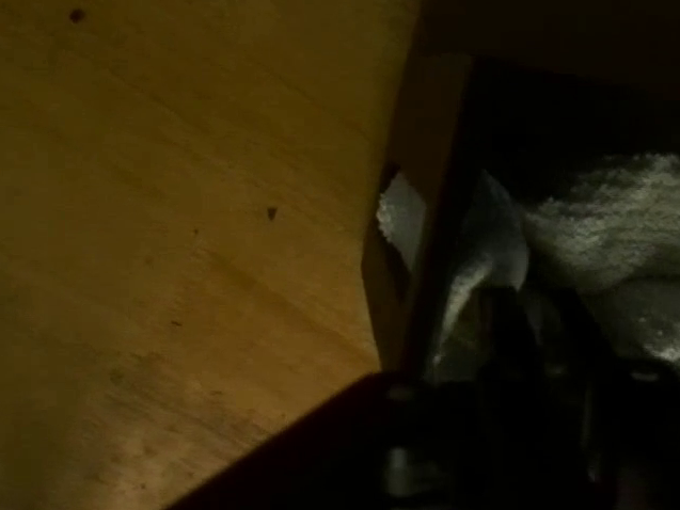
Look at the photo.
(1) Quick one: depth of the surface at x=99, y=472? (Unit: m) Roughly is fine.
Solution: Its depth is about 0.31 metres.
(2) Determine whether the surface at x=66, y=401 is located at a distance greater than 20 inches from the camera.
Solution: Nope.
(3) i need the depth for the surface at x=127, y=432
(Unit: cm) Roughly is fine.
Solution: Looks like 31 centimetres.
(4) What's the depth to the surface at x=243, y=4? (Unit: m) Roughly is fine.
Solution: Its depth is about 0.27 metres.
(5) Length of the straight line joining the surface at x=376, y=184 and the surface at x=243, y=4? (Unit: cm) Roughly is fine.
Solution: Roughly 8 centimetres in a straight line.
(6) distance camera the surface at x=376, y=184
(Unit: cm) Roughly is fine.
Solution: About 28 centimetres.
